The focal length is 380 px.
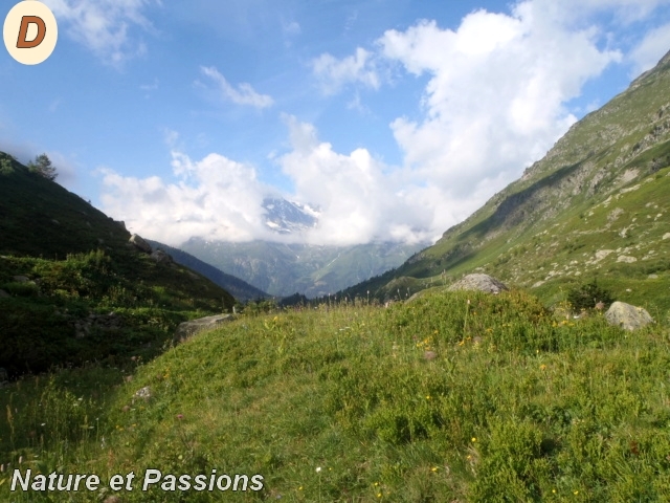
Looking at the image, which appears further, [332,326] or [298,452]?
[332,326]

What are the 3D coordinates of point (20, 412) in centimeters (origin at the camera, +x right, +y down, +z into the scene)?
(-818, 418, 982)

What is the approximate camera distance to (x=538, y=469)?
13.8 ft

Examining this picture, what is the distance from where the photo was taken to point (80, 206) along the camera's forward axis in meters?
76.8

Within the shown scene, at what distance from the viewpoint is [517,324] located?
8984 mm

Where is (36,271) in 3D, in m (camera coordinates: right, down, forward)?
(-17.29, 1.18, 21.86)

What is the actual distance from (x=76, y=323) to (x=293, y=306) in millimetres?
10351

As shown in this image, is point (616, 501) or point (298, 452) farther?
point (298, 452)

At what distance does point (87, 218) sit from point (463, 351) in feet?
243

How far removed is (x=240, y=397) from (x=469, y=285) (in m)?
9.98

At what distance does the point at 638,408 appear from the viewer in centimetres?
465

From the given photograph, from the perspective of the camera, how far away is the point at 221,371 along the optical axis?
10.4 metres

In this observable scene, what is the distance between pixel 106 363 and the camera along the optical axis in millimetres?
15547

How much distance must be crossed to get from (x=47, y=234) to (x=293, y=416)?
51.0 m

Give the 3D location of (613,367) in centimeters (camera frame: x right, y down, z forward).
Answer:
(441, 183, 597)

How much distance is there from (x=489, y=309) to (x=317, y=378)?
503 cm

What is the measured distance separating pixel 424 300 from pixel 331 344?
133 inches

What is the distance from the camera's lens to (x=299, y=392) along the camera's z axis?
7.75 meters

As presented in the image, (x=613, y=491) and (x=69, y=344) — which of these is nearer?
(x=613, y=491)

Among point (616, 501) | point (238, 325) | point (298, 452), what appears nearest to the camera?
point (616, 501)

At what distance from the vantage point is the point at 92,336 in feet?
57.1

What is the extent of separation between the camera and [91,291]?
74.1 feet

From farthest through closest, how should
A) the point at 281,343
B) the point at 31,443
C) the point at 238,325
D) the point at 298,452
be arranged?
the point at 238,325 → the point at 281,343 → the point at 31,443 → the point at 298,452
